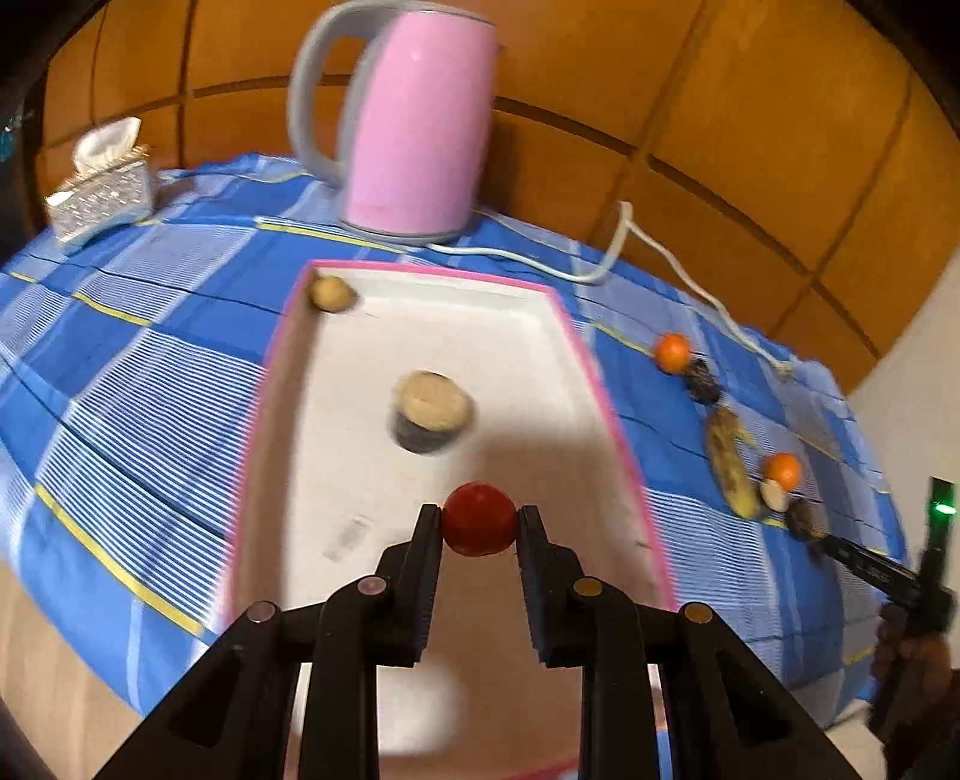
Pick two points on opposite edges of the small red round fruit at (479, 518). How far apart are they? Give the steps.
Real size ≈ 2.5 cm
Opposite edges: (479, 482), (479, 557)
Size in the image = 557 − 482 = 75 px
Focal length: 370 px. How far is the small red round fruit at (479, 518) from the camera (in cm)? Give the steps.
Distance from the camera = focal length × real size / size in the image = 370 × 2.5 / 75 = 12.3 cm
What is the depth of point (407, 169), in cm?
26.1
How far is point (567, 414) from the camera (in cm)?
23.8
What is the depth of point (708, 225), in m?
0.412
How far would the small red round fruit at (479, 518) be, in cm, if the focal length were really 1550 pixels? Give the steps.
Distance from the camera = focal length × real size / size in the image = 1550 × 2.5 / 75 = 51.7 cm
